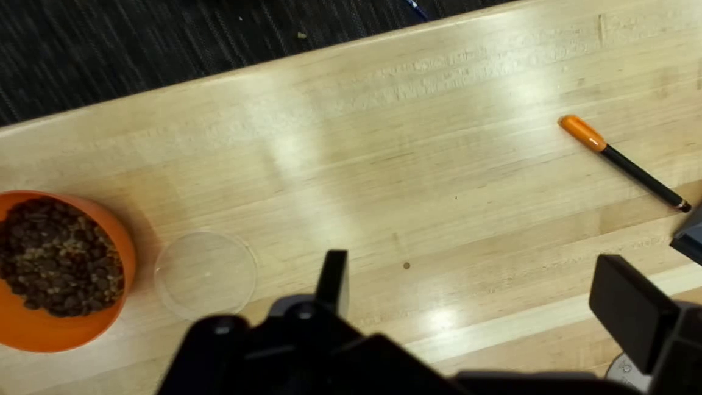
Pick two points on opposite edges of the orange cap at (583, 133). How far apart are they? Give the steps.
True span ≈ 4.3 cm
Edges: (563, 116), (603, 149)
Apparent span = √((603 − 563)² + (149 − 116)²) = 52 px
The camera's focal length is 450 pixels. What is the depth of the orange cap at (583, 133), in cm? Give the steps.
Distance from the camera = focal length × true span / apparent span = 450 × 4.3 / 52 = 37.2 cm
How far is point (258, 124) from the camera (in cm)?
34.5
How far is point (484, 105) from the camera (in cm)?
36.2
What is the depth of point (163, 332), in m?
0.37
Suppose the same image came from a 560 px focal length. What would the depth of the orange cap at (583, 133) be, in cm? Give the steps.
Distance from the camera = focal length × true span / apparent span = 560 × 4.3 / 52 = 46.3 cm
